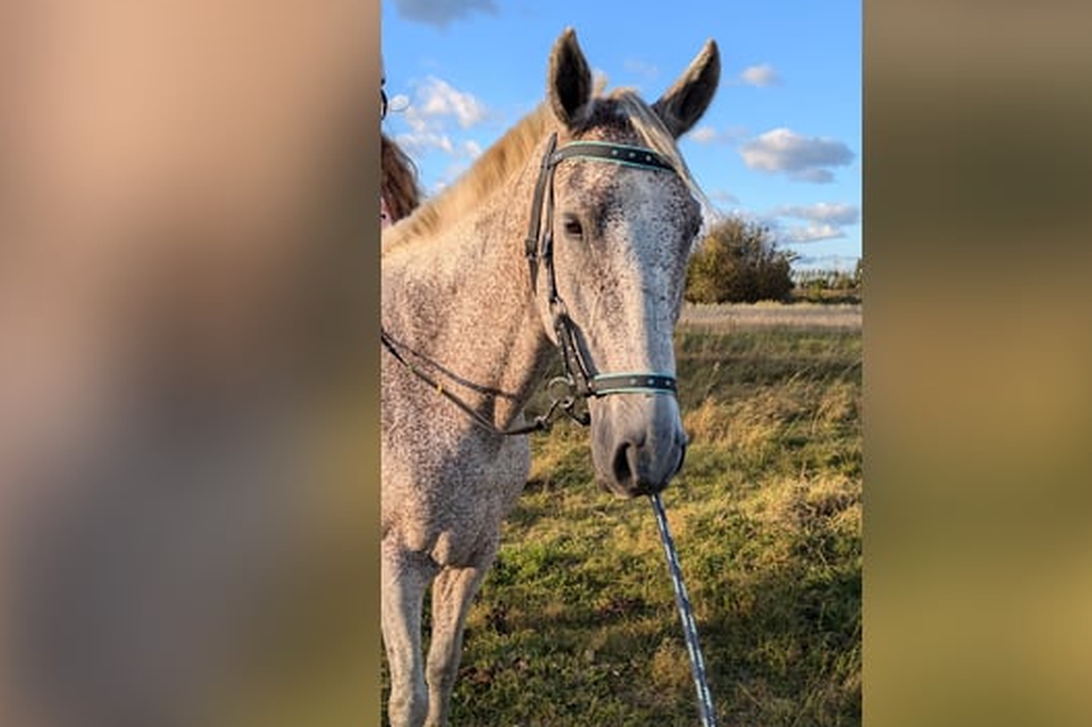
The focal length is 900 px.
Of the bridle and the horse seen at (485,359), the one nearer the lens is the bridle.
